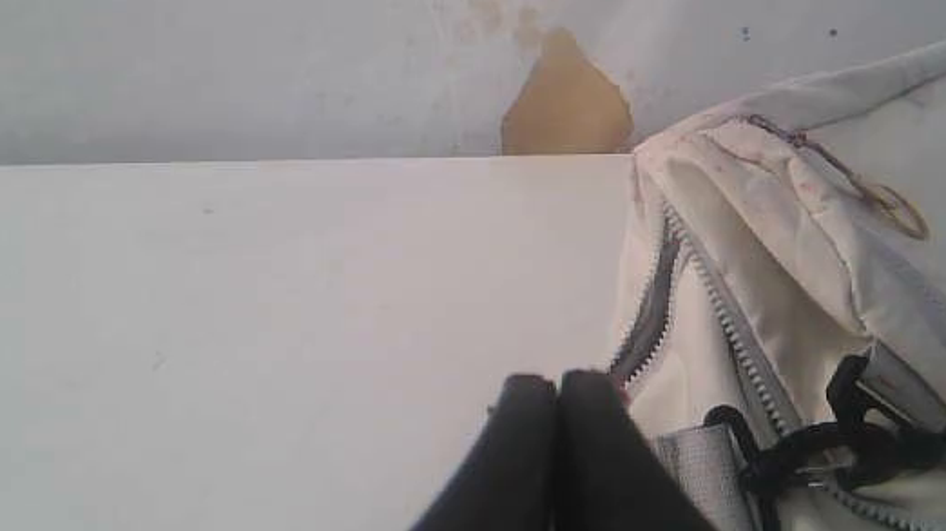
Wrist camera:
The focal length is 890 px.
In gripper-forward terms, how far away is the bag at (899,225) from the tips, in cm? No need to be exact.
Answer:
For the fingertips to be even with the bag at (899,225), the arm must advance 21 centimetres.
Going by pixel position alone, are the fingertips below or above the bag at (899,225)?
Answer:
The fingertips appear below the bag at (899,225) in the picture.
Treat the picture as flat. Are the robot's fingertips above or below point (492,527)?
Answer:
In the picture, the robot's fingertips are above point (492,527).
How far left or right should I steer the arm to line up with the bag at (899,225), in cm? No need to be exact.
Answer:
Lining my fingers up with the bag at (899,225) takes a sideways move of 13 centimetres to the right.
